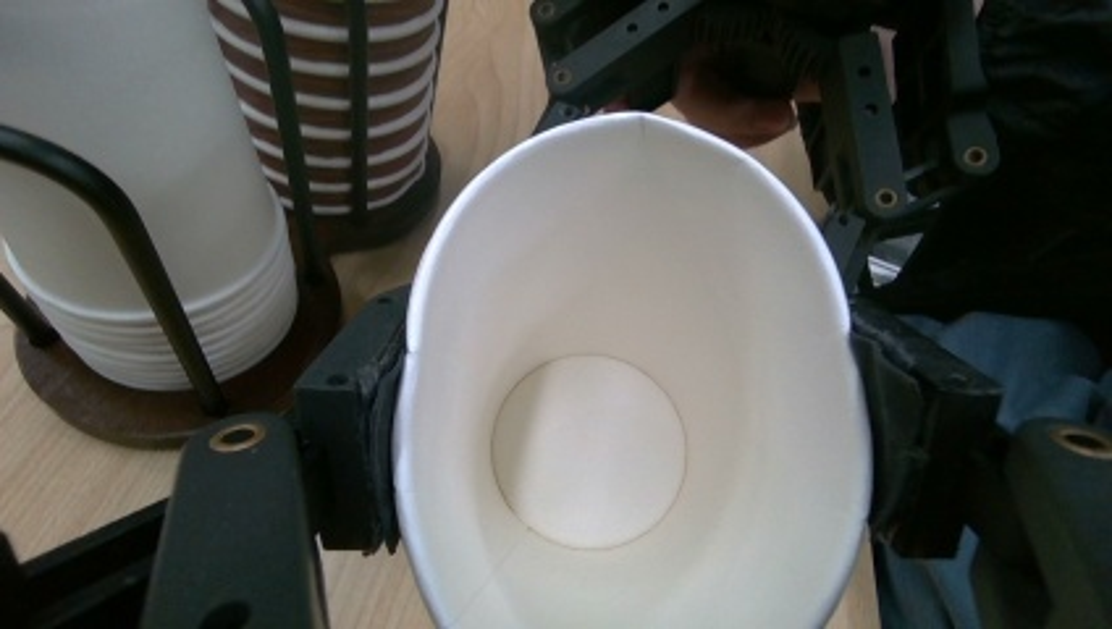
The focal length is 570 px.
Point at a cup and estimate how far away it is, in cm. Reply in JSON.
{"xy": [591, 459], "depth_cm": 13.2}
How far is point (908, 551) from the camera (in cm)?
7.3
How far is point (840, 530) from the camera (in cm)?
7.3
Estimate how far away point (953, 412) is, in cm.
6.7
